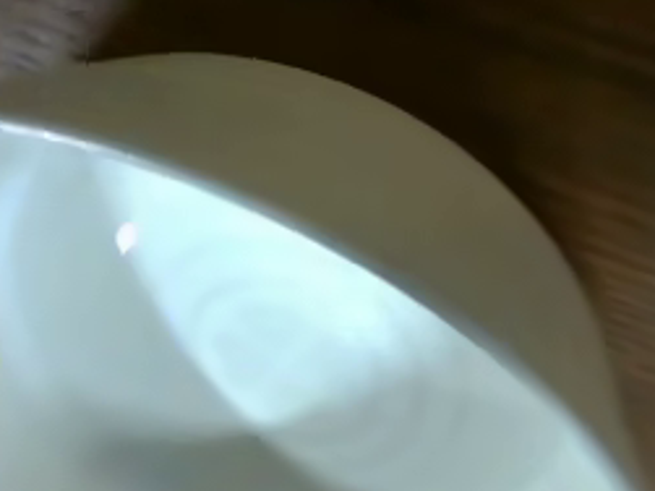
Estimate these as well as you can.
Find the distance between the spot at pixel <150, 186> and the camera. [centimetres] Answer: approximately 12.2 cm
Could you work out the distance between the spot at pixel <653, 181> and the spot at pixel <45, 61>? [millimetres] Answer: approximately 80 mm
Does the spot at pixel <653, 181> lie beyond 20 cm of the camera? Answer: no
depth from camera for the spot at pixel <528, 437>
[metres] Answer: approximately 0.122 m
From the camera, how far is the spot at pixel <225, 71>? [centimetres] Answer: approximately 10.1 cm
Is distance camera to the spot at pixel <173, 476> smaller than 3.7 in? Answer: no
